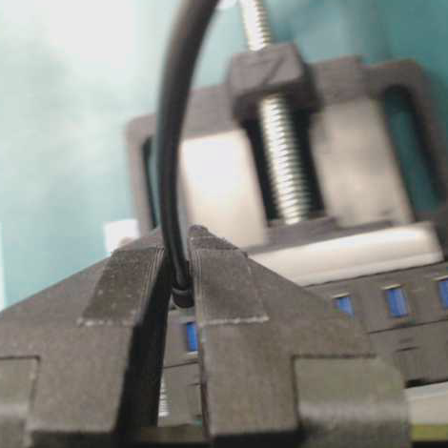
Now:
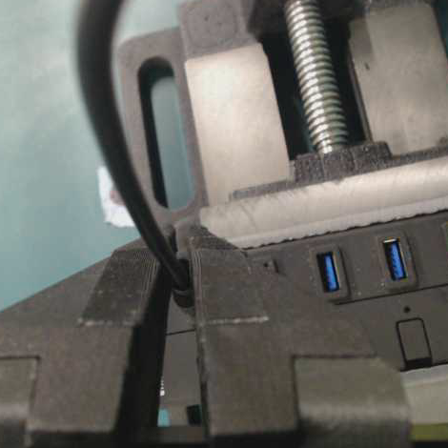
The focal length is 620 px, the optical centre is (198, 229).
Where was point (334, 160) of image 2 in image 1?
[298, 229]
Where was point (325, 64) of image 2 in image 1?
[293, 148]
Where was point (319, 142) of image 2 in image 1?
[286, 215]
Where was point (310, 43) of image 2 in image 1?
[281, 131]
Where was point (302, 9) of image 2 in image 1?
[276, 105]
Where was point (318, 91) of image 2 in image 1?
[286, 172]
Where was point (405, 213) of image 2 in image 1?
[352, 273]
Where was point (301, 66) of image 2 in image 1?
[272, 149]
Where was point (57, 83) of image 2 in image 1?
[72, 152]
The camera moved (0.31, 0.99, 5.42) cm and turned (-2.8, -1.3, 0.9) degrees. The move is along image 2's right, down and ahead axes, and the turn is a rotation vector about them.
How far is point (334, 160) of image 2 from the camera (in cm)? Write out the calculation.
Same point in image 1: (298, 229)
Lens distortion: small
Corrected for the turn = (298, 229) rotated by (2.8, 1.3, -0.9) degrees = (312, 197)
Parallax in y = 197 - 160 = 37 px
Pixels from centre = 197 - 229 = -32 px
Depth = (focal length * move down - pixels from centre * move ahead) / parallax = (620 * 0.99 - (-32) * 5.42) / 37 = (613.8 - (-173.44)) / 37 = 787.24 / 37 = 21.3 cm
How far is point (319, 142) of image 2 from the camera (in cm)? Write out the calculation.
Same point in image 1: (286, 215)
Lens distortion: small
Corrected for the turn = (286, 215) rotated by (2.8, 1.3, -0.9) degrees = (300, 183)
Parallax in y = 183 - 142 = 41 px
Pixels from centre = 183 - 229 = -46 px
Depth = (focal length * move down - pixels from centre * move ahead) / parallax = (620 * 0.99 - (-46) * 5.42) / 41 = (613.8 - (-249.32)) / 41 = 863.12 / 41 = 21.1 cm
